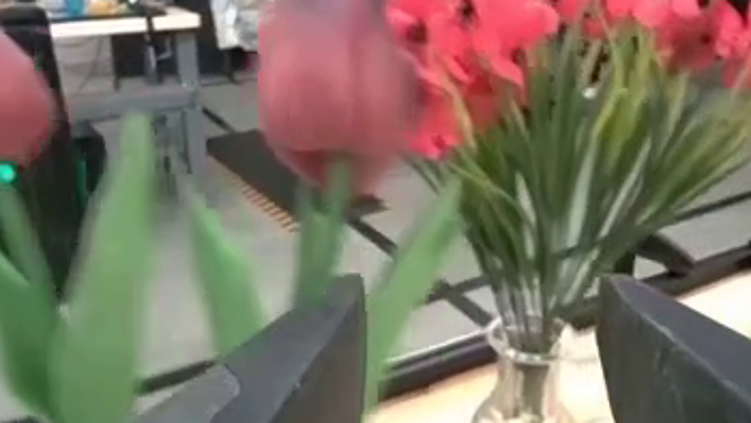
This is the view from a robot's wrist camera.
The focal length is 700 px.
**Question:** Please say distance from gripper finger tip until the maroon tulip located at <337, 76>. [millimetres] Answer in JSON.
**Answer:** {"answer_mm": 66}

